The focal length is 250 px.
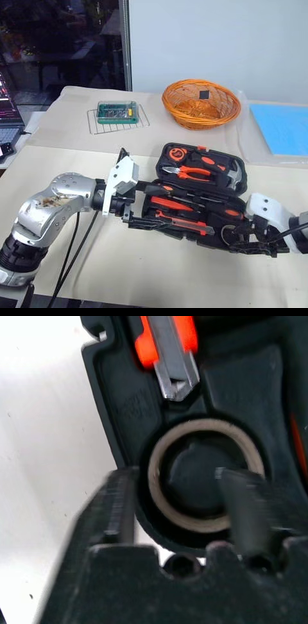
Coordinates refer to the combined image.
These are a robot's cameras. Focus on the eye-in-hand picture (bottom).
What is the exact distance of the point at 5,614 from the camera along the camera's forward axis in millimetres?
144

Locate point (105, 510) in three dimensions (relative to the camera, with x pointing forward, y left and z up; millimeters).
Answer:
(74, 14, -12)

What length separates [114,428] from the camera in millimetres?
109

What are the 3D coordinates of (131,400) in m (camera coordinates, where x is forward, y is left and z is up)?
(0.111, 0.010, 0.031)

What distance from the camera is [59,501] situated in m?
0.140

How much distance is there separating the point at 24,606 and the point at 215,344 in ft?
0.556

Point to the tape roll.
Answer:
(204, 474)

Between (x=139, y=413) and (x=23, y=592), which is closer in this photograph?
(x=139, y=413)

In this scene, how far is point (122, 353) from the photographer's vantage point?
0.111 m

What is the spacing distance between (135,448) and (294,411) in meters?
0.069

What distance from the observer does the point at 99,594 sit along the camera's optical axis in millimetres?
52

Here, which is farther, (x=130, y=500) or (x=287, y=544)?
(x=130, y=500)

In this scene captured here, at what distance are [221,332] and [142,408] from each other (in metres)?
0.050

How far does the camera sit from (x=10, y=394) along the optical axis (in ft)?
0.480

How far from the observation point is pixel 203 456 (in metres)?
0.111

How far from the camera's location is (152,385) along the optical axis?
11.1cm

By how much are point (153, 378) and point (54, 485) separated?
0.079 metres

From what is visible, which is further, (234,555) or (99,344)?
(99,344)
